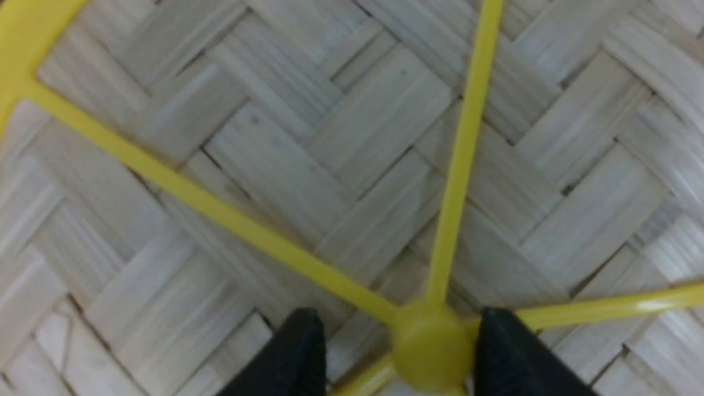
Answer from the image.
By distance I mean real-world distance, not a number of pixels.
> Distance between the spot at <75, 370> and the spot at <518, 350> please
8.4 cm
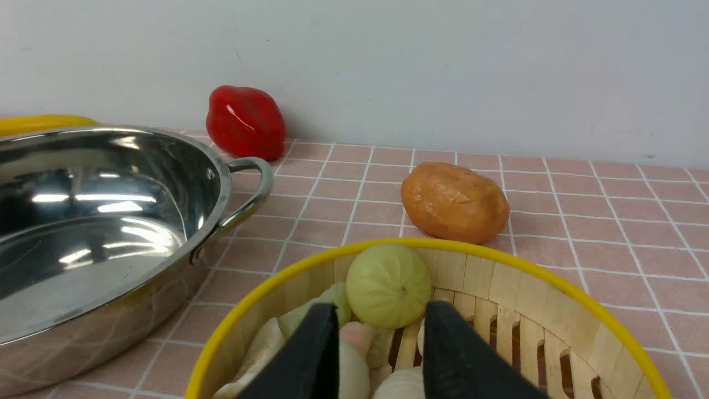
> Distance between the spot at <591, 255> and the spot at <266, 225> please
27.2 cm
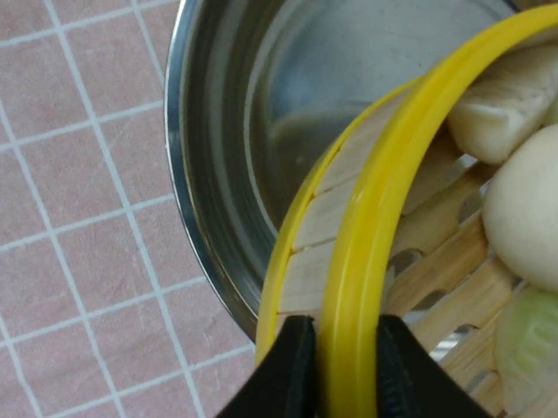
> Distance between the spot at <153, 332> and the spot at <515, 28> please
24.4 cm
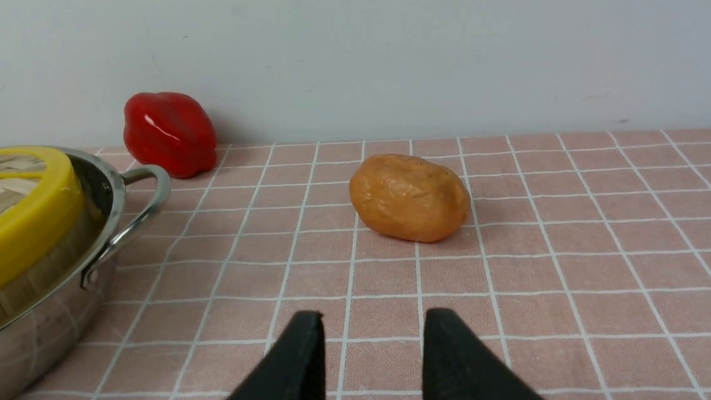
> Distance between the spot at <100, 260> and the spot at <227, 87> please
29.0 cm
